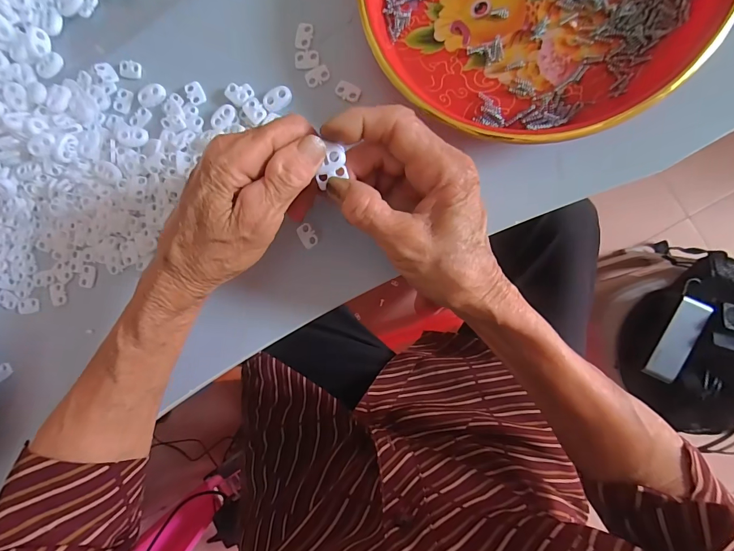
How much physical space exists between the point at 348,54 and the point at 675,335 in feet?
1.992

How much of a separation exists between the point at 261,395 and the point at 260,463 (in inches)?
2.91

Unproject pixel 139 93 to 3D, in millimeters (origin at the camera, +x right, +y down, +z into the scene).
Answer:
(-178, -142, 286)

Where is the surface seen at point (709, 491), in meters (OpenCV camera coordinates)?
(0.214, 0.135, 0.228)

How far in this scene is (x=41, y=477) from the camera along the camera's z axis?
0.688 ft

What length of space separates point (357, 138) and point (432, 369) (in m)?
0.302

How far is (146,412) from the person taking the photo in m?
0.235

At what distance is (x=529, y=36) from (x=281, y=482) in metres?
0.435

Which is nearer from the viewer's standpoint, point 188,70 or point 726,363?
point 188,70

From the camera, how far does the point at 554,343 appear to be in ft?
0.719

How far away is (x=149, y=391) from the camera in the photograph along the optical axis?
0.229 m

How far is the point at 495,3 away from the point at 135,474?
39.3 centimetres

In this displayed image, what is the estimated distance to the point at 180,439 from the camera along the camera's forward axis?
3.498ft

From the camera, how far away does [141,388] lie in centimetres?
22.1

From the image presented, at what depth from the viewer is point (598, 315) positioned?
2.078 feet

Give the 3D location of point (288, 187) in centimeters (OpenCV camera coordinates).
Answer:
(-4.1, -4.6, 19.0)

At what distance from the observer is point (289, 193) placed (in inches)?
7.55

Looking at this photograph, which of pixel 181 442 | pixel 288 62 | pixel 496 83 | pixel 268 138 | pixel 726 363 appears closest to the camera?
pixel 268 138

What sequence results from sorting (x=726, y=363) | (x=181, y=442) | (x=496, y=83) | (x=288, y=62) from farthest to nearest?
(x=181, y=442), (x=726, y=363), (x=288, y=62), (x=496, y=83)

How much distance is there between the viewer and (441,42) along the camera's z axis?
25.1 cm

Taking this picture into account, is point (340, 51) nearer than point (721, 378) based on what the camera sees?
Yes

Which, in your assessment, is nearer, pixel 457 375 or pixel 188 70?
pixel 188 70

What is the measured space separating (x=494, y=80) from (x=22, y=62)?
355mm
